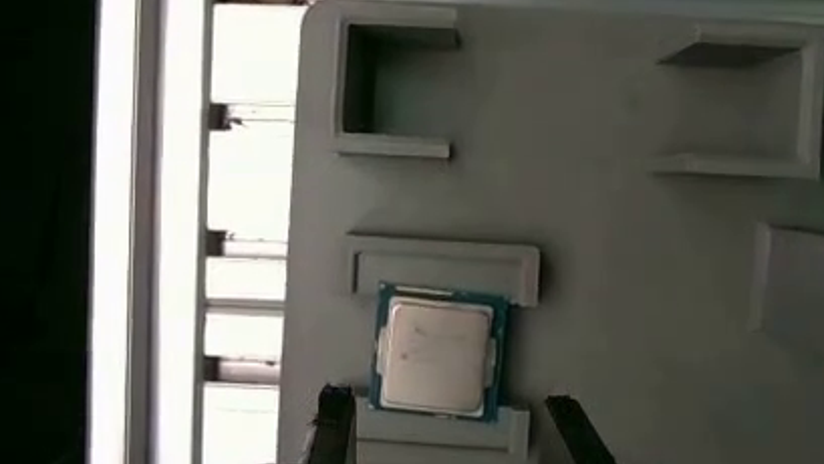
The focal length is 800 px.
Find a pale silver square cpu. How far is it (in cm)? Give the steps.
Location: (434, 364)
Endpoints: (379, 351), (495, 362)
Apparent span = sqrt((495 - 379)^2 + (362 - 351)^2) = 117 px
Physical span ≈ 3.4 cm
Distance from the camera = focal length * physical span / apparent span = 800 * 3.4 / 117 = 23.2 cm
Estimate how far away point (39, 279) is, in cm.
110.5
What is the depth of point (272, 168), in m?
0.252
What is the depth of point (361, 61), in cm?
22.5
